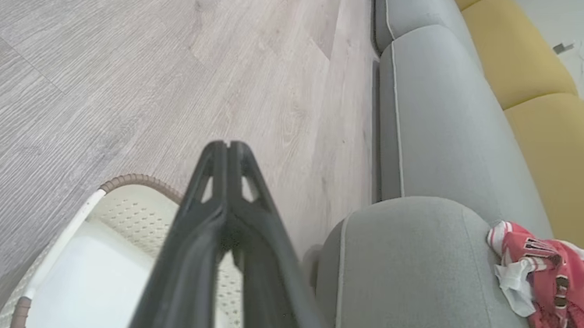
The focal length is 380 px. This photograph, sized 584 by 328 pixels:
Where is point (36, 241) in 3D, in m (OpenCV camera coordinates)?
(-0.310, 0.098, 0.440)

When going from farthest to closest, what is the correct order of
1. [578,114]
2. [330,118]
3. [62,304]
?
1. [578,114]
2. [330,118]
3. [62,304]

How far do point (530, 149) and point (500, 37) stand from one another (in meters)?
0.935

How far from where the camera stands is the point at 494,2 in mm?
2661

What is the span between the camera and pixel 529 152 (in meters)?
1.763

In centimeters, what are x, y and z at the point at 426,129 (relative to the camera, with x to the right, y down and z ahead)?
(42.1, -11.4, 127.8)

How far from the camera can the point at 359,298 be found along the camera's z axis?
0.683 metres

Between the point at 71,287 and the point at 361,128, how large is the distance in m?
1.162

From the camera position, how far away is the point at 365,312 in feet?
2.162

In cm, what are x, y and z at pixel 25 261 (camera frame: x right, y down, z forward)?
(-31.2, 11.7, 42.4)

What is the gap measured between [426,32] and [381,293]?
140.1 centimetres

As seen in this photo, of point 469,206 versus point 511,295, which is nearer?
point 511,295

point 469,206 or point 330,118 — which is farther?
point 330,118

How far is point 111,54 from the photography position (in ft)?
2.028

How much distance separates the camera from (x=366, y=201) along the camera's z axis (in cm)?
122.3

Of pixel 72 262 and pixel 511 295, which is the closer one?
pixel 72 262

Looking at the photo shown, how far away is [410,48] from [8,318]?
1.697 m

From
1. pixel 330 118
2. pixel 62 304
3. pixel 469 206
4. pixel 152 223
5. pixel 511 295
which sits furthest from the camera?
pixel 330 118

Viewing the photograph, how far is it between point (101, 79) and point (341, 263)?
1.767ft

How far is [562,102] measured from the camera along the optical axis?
1851 millimetres

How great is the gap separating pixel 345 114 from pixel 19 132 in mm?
1060

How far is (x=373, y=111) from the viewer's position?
5.258ft

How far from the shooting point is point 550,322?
0.610 meters
